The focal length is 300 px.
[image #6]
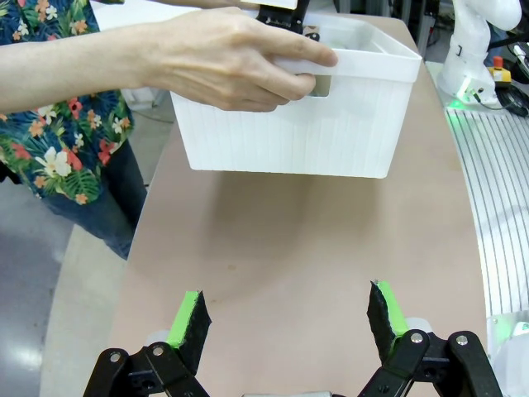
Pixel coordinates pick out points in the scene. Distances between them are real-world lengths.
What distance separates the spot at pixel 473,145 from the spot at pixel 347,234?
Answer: 21.2 inches
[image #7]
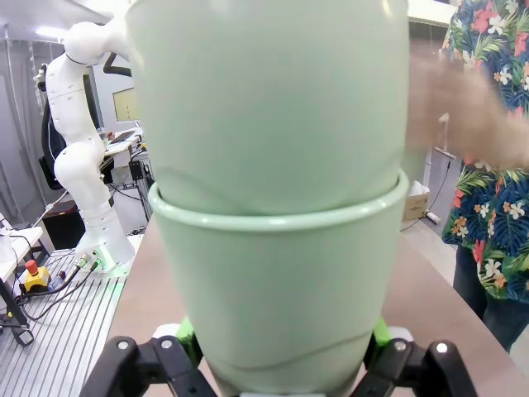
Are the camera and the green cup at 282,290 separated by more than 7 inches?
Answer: no
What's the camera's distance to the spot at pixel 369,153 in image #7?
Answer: 2.5 inches
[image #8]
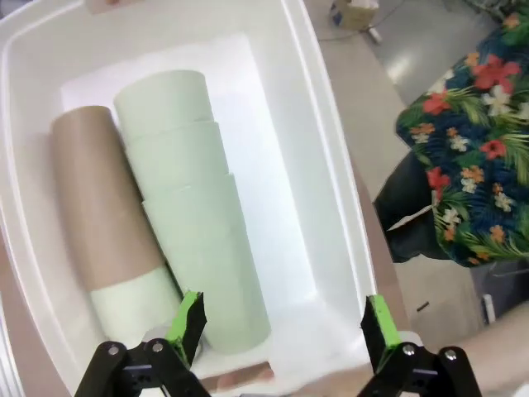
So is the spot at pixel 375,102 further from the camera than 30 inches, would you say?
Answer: yes
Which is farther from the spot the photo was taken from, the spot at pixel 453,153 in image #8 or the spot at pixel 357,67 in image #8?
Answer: the spot at pixel 357,67 in image #8
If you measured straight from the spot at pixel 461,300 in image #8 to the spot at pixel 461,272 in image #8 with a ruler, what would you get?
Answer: 6.4 inches
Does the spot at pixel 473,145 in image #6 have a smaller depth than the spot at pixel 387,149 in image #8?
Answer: yes
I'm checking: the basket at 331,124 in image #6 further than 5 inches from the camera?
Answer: yes
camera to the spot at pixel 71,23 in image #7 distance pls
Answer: 139.2 inches
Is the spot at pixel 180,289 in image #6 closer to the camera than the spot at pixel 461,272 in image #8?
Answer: yes
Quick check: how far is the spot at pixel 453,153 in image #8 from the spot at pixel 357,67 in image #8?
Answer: 62.9 inches
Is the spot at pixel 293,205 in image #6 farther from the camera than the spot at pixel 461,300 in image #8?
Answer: no
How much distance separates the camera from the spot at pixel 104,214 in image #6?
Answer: 30.5 inches
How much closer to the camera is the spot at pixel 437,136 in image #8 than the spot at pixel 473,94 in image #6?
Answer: 9.5 inches
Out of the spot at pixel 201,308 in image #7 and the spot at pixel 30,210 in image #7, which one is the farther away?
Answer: the spot at pixel 30,210 in image #7
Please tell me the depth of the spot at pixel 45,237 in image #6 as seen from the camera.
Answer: 66.4 inches
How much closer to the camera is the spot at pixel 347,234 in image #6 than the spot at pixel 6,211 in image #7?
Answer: 91.8 inches
